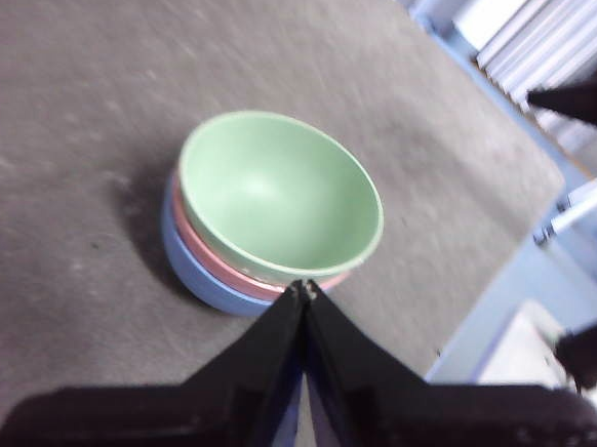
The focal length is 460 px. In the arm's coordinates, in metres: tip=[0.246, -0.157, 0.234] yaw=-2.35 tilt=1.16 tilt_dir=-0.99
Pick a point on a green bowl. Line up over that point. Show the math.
Green bowl: at (280, 194)
Where the gripper would land: below the image
Error right in the image ≈ 0.061 m
Error up in the image ≈ 0.217 m
Image right, in the arm's axes = (cos(yaw), sin(yaw)) = (cos(-2.35), sin(-2.35)) = (-0.703, -0.711)
Image up, in the arm's axes = (-sin(yaw), cos(yaw)) = (0.711, -0.703)
Move = error right · image right + error up · image up = 0.061 · (-0.703, -0.711) + 0.217 · (0.711, -0.703) = (0.111, -0.196) m
Target = tip + move = (0.246, -0.157) + (0.111, -0.196) = (0.357, -0.353) m
Length of the move = √(0.111² + (-0.196)²) = 0.225 m
Lined up before the move (within 0.02 m)? 0.225 ≥ 0.02, so no
